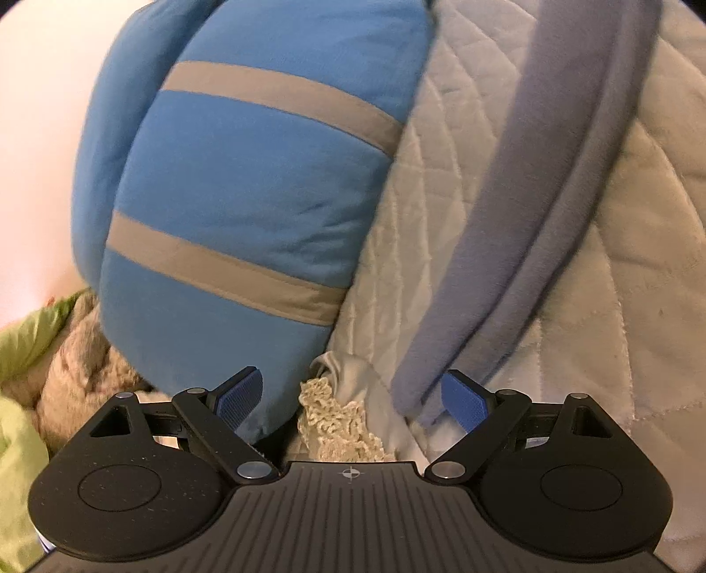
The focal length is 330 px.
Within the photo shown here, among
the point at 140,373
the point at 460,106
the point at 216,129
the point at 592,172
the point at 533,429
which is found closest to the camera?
the point at 533,429

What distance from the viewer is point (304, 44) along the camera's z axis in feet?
0.923

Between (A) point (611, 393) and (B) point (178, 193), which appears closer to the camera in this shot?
(A) point (611, 393)

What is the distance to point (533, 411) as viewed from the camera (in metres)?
0.090

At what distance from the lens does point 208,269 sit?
1.093 feet

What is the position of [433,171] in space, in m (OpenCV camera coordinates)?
(0.073, -0.112, 0.271)

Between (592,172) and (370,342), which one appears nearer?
(592,172)

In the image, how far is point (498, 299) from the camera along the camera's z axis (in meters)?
0.163

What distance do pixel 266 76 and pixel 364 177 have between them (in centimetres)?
16.2

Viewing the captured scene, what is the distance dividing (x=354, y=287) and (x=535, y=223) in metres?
0.247

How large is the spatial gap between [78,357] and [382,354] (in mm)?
447

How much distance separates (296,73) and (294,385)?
352mm

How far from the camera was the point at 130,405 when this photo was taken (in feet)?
0.266

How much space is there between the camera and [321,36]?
0.278 m

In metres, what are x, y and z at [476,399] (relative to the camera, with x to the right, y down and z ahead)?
(0.044, 0.036, 0.106)

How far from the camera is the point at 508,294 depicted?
157 millimetres

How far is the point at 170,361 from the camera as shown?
36.1 cm

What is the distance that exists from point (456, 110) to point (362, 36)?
149mm

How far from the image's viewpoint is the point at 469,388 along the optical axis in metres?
0.114

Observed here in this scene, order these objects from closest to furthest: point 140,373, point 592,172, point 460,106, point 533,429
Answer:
point 533,429 < point 592,172 < point 460,106 < point 140,373

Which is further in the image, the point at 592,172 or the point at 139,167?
the point at 139,167

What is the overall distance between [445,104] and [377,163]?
0.098m

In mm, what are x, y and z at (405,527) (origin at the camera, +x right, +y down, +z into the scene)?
(9, 40, 46)
